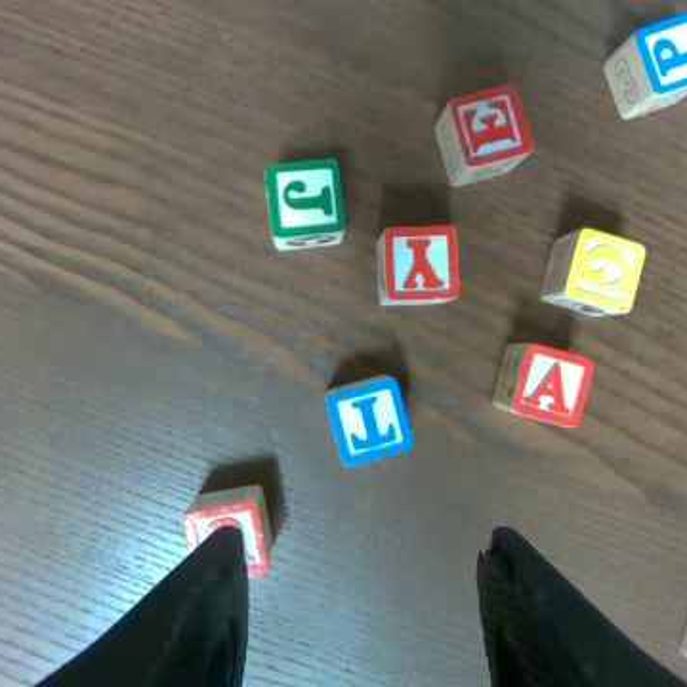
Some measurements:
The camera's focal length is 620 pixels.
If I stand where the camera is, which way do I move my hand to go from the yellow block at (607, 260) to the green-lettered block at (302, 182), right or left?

Left

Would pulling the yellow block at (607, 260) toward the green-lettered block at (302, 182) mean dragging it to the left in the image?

Yes

